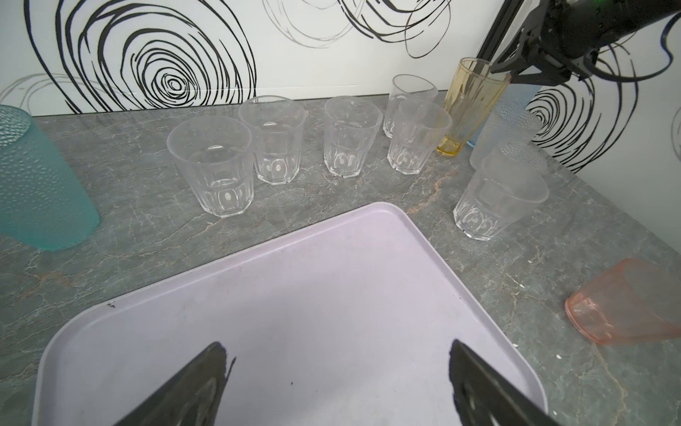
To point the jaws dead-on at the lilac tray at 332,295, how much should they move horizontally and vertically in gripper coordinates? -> It's 5 millimetres to the left and 105 millimetres down.
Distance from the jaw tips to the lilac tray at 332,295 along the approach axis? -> 140 millimetres from the fingertips.
